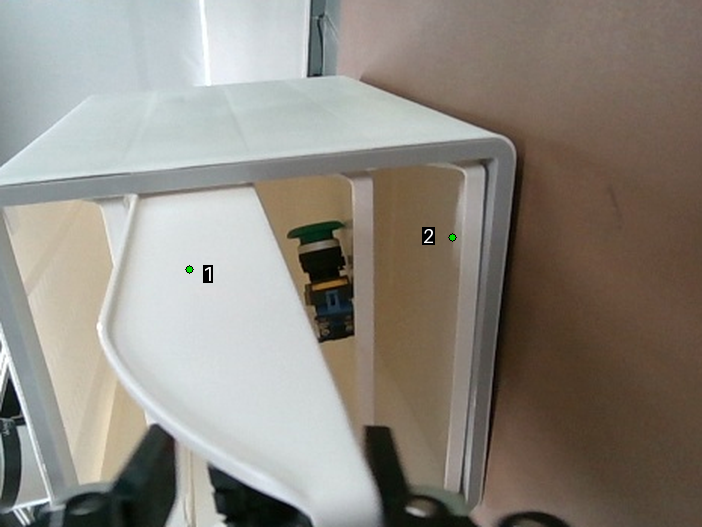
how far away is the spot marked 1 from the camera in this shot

8.5 in

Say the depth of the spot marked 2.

15.0 in

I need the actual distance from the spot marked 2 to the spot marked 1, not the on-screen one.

8.2 in

